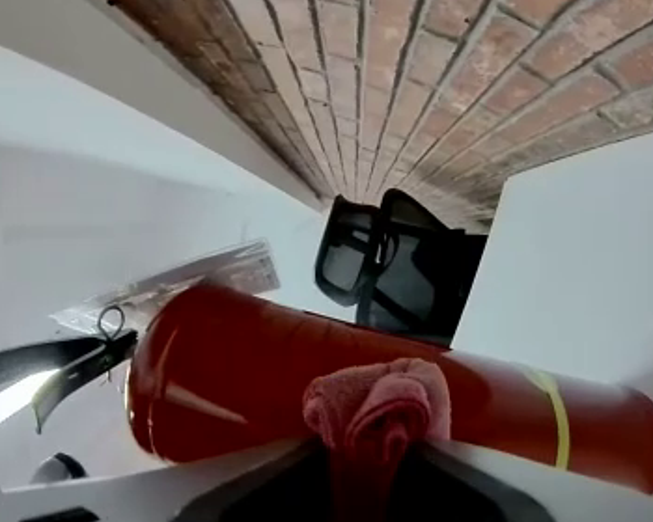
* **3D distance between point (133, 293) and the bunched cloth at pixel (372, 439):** 16.2 centimetres
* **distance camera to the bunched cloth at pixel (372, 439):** 8.4 centimetres
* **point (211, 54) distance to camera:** 45.5 centimetres
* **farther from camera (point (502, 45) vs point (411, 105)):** Point (411, 105)
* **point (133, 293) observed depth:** 16.3 centimetres
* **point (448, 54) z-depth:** 29.2 centimetres
